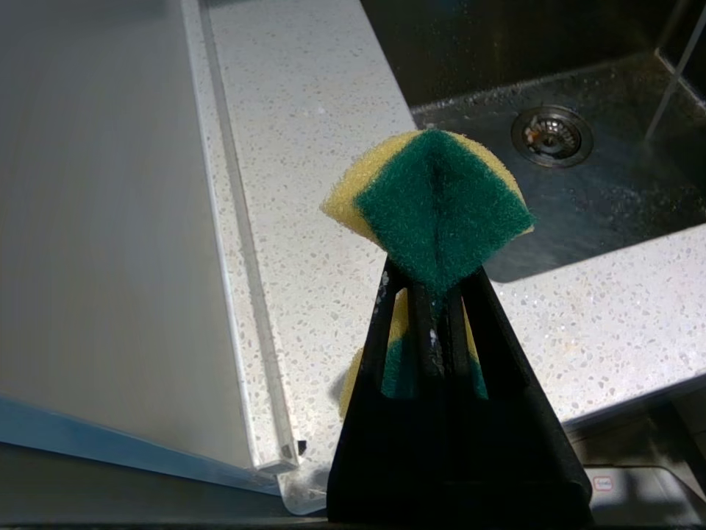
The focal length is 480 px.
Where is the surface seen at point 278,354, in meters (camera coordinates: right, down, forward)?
(-0.050, 0.061, 0.327)

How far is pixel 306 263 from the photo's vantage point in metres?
0.357

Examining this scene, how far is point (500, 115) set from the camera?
71.0 centimetres

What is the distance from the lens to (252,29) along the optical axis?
50.0 cm

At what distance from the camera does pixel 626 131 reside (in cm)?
67.5

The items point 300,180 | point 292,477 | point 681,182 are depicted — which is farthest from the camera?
point 681,182

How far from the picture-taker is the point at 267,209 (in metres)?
0.385

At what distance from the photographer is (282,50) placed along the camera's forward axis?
481mm

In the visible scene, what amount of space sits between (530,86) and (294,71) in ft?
1.414

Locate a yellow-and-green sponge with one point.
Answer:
(436,202)

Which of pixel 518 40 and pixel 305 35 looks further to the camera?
pixel 518 40

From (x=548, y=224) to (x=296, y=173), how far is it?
1.204ft

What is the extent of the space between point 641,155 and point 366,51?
44.6 cm

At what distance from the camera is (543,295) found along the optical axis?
1.066 ft

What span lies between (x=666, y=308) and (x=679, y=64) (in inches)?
23.78

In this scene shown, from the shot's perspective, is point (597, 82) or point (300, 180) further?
point (597, 82)

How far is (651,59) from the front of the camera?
726 mm

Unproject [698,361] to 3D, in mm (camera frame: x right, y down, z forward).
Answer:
(225, 63, 291)
